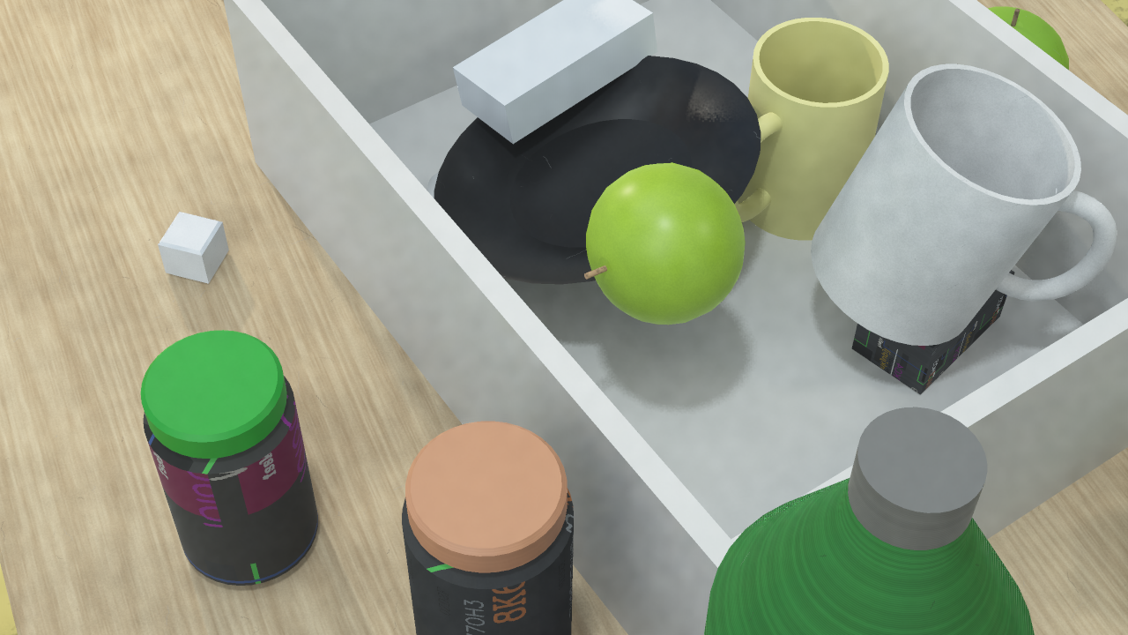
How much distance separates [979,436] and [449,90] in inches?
15.79

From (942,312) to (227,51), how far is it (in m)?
0.45

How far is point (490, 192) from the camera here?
2.624 feet

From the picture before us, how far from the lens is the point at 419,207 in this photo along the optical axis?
68.9 cm

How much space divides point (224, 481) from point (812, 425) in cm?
28.1

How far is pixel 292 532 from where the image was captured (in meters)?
0.69

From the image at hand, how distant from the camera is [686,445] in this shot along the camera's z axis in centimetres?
75.2

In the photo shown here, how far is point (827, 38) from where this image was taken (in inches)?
32.02

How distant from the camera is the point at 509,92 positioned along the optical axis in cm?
79.0

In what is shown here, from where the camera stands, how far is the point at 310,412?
767mm

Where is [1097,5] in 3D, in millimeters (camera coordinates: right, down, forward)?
(321, -188, 966)

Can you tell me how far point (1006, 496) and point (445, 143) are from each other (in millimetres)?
361

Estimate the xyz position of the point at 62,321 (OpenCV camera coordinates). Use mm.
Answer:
(-251, 2, 802)

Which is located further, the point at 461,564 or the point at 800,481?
the point at 800,481

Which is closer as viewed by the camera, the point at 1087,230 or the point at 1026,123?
the point at 1026,123

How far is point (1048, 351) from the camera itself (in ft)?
2.10
